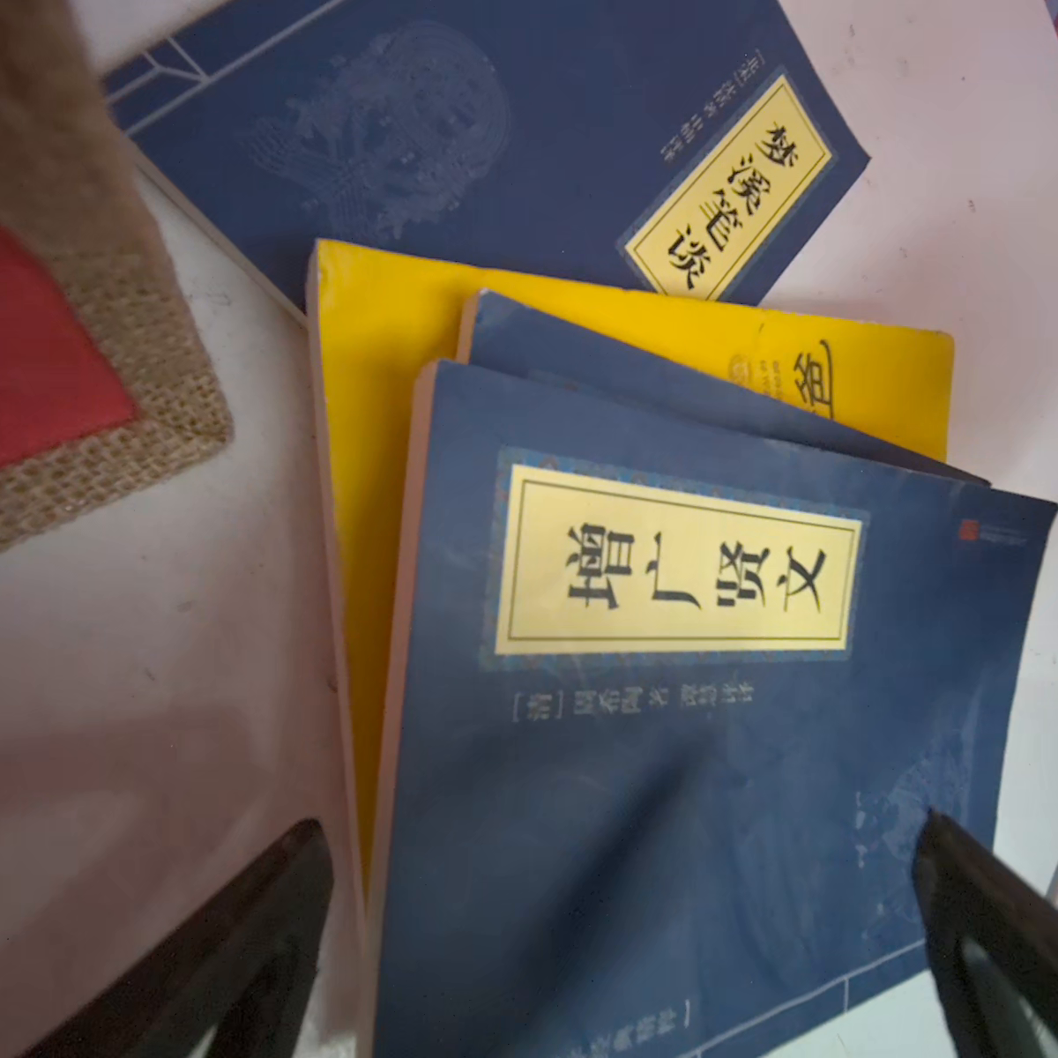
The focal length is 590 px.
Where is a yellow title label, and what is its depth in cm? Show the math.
Pixel: (716, 218)
Endpoints: (699, 163), (772, 230)
Apparent size = √((772 − 699)² + (230 − 163)²) = 99 px
Actual size ≈ 3.2 cm
Depth = focal length × actual size / apparent size = 590 × 3.2 / 99 = 19.1 cm
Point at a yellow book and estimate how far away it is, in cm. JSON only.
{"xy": [863, 372], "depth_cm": 19.2}
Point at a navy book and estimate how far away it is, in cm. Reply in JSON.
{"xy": [711, 629], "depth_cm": 13.0}
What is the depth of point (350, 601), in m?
0.109
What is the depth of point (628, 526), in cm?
11.7
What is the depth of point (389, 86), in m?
0.139
